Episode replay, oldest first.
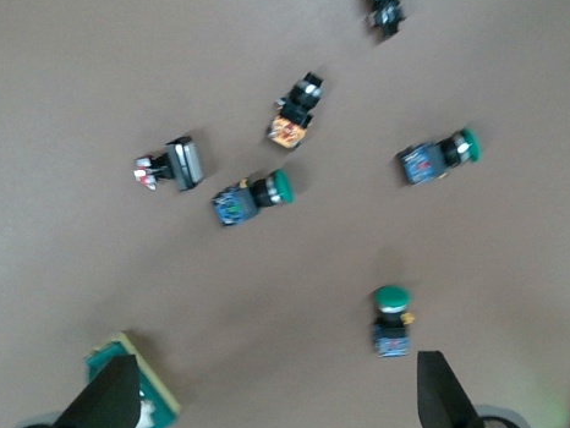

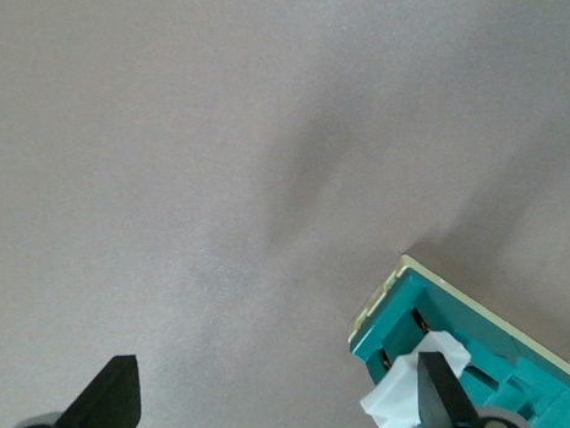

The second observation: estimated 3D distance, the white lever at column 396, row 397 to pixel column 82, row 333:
162 mm
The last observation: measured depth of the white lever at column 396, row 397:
165 mm
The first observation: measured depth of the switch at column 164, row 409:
557 mm
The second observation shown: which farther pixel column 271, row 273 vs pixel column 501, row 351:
Pixel column 271, row 273
